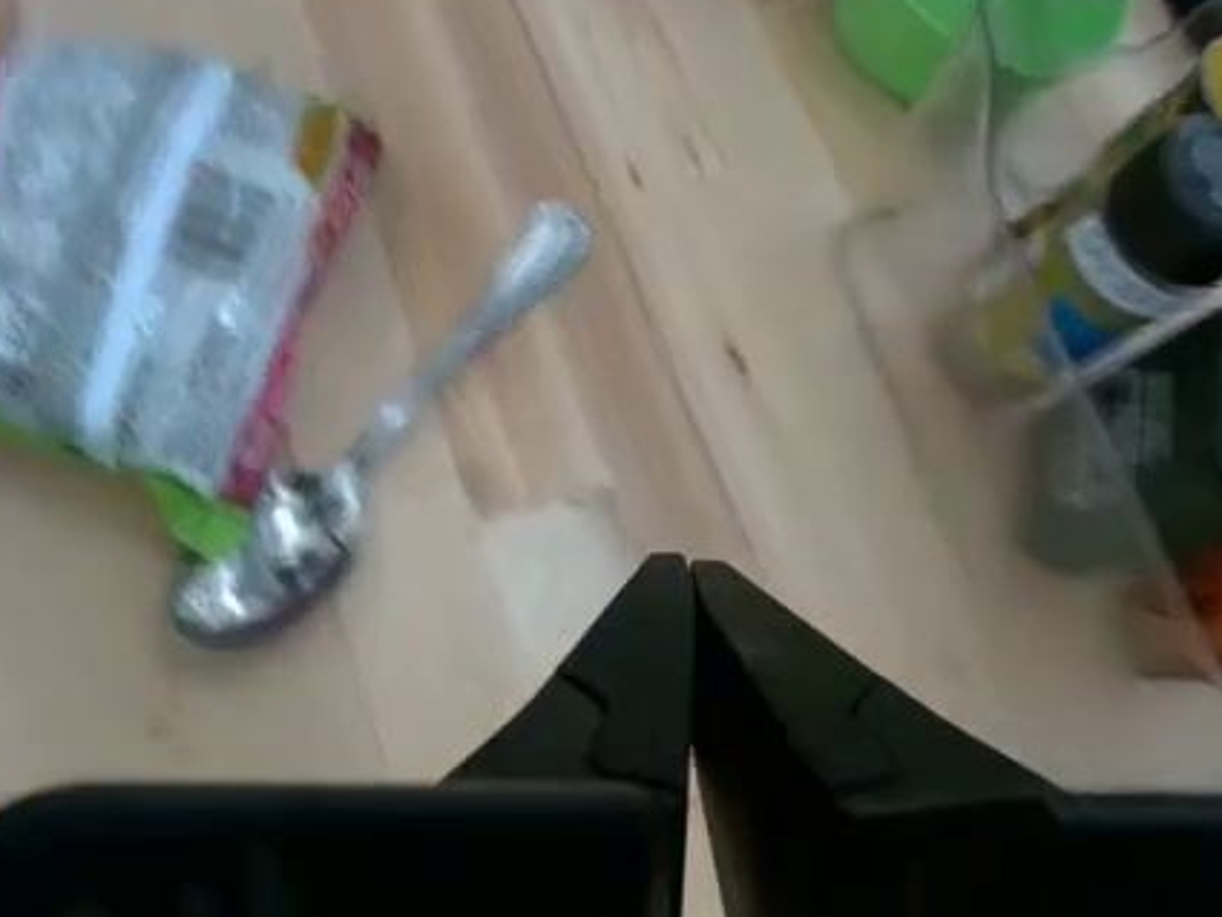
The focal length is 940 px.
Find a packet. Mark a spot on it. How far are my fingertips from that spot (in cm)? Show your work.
Where the fingertips would meet: at (698, 602), depth: about 10.9 cm
Packet: at (70, 314), depth: about 22.8 cm
Ahead = object depth - fingertip depth = 22.8 - 10.9 = 11.9 cm
Right of the fingertips: about -14.2 cm
Down from the fingertips: about -5.0 cm
Total distance = sqrt(ahead^2 + right^2 + down^2) = sqrt(11.9^2 + (-14.2)^2 + (-5.0)^2) = 19.2 cm
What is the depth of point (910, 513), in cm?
31.4
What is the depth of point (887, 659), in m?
0.293
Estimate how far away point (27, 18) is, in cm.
29.8
